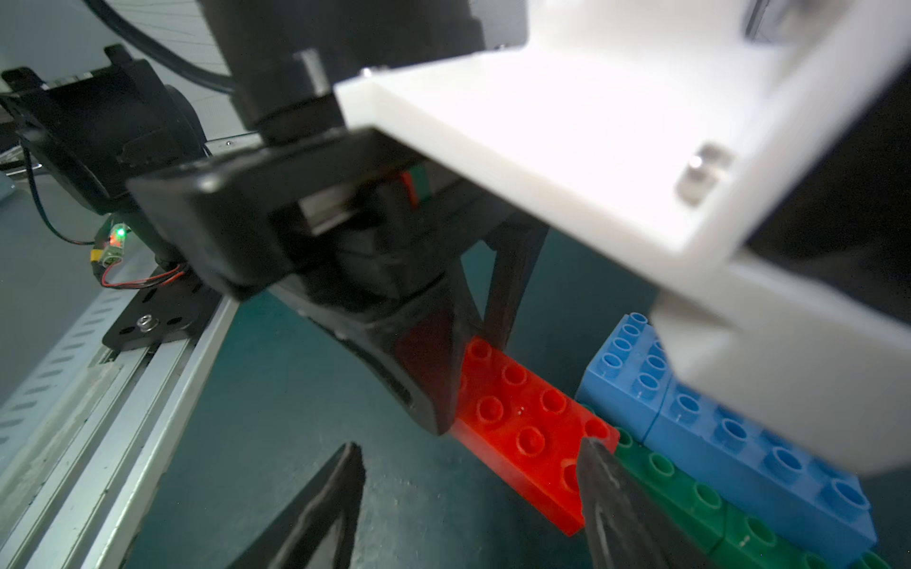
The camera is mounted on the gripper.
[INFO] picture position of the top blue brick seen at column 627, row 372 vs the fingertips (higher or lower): Higher
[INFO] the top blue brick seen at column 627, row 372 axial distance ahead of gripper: 2.1 inches
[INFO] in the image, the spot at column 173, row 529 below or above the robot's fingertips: Below
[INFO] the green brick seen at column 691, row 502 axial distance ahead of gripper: 0.7 inches
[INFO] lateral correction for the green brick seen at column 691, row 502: Right: 3.6 inches
